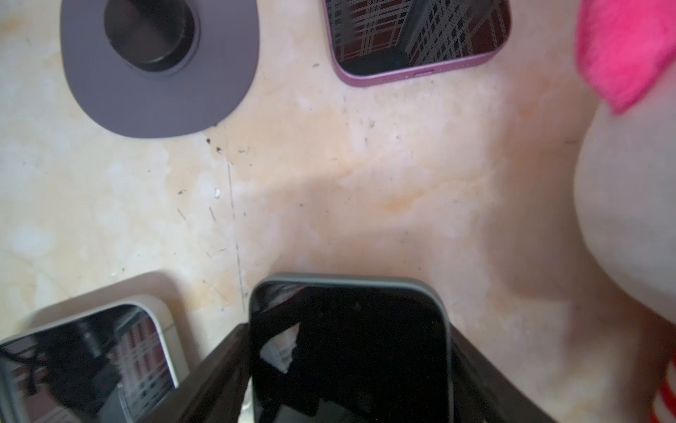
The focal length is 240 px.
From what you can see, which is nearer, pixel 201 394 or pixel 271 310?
pixel 201 394

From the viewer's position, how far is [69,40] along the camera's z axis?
0.334 ft

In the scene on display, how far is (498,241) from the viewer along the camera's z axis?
0.10 m

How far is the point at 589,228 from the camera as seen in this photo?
2.94 inches

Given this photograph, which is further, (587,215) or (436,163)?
(436,163)

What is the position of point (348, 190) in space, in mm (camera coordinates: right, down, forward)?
(3, -7, 100)

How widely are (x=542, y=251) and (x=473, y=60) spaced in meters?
0.08

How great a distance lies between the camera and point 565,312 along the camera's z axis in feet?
0.32

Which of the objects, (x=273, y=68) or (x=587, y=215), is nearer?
(x=587, y=215)

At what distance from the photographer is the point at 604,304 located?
9.9cm

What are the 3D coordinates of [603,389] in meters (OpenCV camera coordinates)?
(0.109, 0.070, 0.098)

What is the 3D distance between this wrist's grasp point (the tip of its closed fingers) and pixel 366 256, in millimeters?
34

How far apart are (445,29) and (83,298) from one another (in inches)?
7.31

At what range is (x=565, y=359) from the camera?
0.10 meters

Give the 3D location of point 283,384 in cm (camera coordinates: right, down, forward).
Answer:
(-2.1, 5.9, 8.6)

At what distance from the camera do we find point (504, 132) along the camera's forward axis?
100mm

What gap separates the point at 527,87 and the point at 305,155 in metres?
0.10

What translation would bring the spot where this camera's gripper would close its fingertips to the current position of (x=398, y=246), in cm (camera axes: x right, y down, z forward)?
(2.4, -3.6, 0.5)

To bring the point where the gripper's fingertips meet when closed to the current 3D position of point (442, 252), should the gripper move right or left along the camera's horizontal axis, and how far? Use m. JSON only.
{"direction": "right", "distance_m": 0.042}

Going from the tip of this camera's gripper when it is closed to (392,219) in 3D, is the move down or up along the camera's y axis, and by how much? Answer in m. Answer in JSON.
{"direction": "up", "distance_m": 0.046}

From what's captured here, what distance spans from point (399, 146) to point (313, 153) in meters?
0.04

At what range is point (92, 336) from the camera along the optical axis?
94mm

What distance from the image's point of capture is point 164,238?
0.330 feet

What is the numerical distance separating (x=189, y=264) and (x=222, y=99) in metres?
0.07

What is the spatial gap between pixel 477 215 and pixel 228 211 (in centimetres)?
10.5
